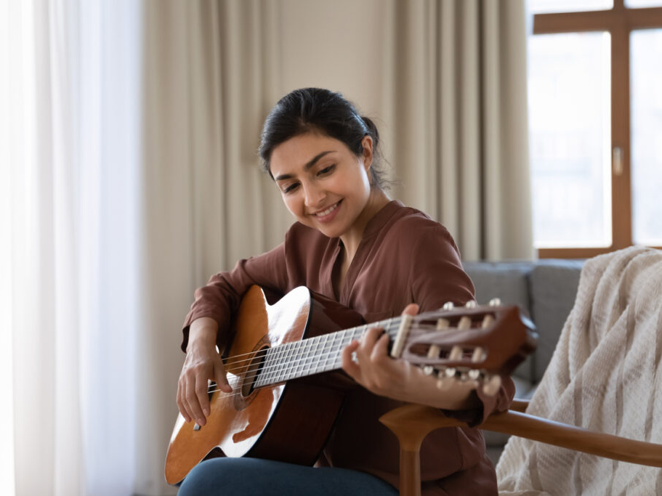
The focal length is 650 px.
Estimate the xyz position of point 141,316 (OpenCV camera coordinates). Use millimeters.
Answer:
(-800, 291, 2740)

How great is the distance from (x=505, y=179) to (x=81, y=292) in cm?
189

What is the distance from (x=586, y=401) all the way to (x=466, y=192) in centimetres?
158

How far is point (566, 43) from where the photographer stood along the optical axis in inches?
126

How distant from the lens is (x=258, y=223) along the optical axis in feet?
9.96

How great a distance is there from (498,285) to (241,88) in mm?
1486

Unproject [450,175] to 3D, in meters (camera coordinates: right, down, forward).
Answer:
(0.54, -0.33, 2.94)

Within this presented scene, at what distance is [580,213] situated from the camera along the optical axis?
10.7 feet

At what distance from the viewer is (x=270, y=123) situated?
4.25 ft

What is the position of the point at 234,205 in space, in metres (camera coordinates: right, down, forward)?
(-0.45, -0.20, 3.00)

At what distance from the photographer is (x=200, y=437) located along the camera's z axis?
4.42ft

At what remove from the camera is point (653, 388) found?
132 cm

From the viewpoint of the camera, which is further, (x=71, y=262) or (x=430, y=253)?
(x=71, y=262)

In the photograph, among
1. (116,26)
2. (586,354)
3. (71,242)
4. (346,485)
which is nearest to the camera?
(346,485)

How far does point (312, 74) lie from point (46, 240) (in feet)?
5.23

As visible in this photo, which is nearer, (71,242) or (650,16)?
(71,242)

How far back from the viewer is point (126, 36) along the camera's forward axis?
2.66 metres

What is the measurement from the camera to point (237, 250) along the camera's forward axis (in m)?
3.01

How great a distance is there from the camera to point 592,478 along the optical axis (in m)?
1.39

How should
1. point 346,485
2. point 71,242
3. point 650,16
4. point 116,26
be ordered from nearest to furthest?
point 346,485 → point 71,242 → point 116,26 → point 650,16

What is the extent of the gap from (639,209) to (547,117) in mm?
655

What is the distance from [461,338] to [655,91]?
2989mm

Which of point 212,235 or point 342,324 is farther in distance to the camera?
point 212,235
